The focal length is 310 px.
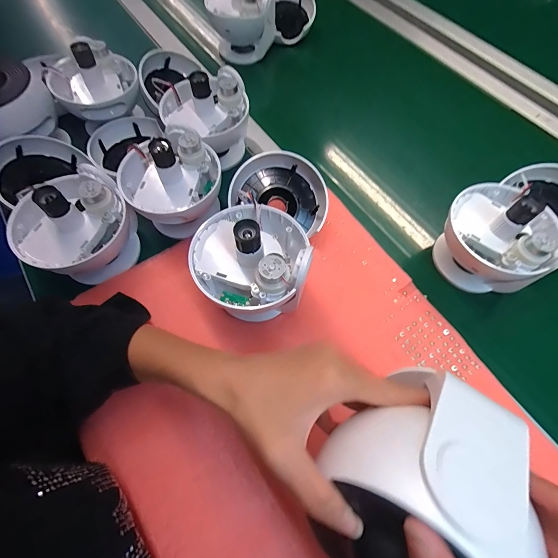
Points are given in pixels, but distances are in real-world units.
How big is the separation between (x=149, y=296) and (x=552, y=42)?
1.242m

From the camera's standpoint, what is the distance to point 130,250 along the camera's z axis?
1.359ft

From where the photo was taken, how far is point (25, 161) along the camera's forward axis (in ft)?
1.321

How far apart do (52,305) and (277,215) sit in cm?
22.7

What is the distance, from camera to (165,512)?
27.5 cm

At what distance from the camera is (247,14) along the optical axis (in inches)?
20.11

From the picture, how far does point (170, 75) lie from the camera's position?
497 mm

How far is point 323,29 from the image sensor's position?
59.6 cm

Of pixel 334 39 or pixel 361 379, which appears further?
pixel 334 39

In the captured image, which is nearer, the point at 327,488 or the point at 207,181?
the point at 327,488

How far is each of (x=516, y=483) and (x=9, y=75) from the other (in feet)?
2.030

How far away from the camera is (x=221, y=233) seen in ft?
1.059

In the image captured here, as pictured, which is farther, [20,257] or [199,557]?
[20,257]

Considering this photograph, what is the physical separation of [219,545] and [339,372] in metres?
0.217

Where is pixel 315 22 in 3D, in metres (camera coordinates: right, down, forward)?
(0.069, -0.494, 0.590)

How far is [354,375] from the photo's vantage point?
183mm

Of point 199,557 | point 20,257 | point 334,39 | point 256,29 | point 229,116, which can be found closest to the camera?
point 199,557

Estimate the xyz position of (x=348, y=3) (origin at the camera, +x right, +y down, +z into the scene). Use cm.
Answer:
(12.9, -51.1, 56.9)

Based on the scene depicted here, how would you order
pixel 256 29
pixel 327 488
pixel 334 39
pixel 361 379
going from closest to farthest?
pixel 327 488 → pixel 361 379 → pixel 256 29 → pixel 334 39

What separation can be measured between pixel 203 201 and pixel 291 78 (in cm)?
42.3

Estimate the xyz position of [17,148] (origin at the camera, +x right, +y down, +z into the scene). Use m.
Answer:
(-0.327, -0.163, 0.384)

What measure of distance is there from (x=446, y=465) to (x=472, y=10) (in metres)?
1.279

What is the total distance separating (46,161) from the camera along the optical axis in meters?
0.415
